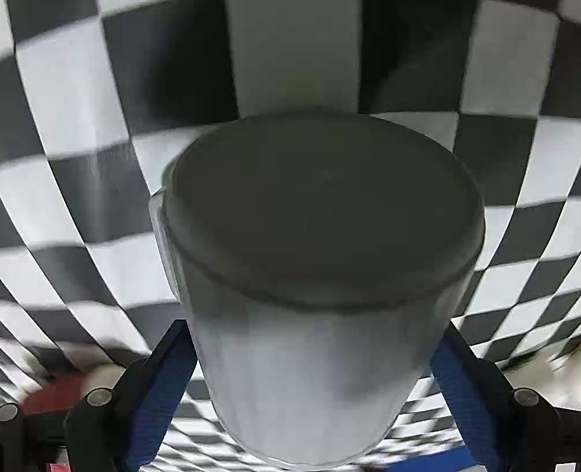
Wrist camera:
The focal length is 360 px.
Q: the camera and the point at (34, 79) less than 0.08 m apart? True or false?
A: false
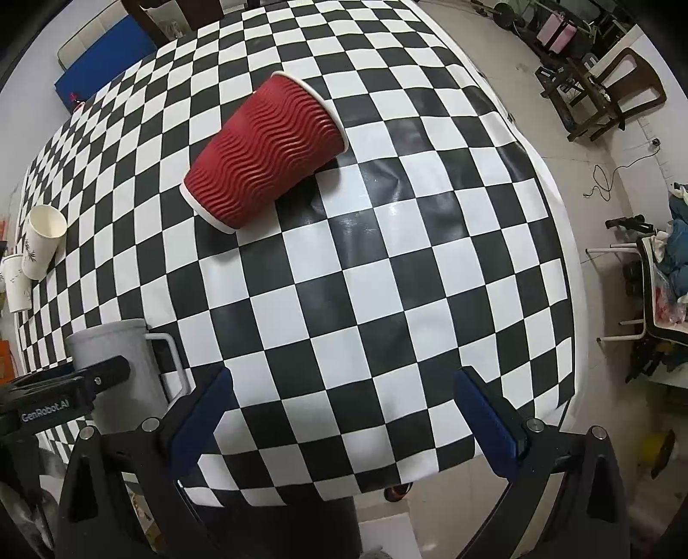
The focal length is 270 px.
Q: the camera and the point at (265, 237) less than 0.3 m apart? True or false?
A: true
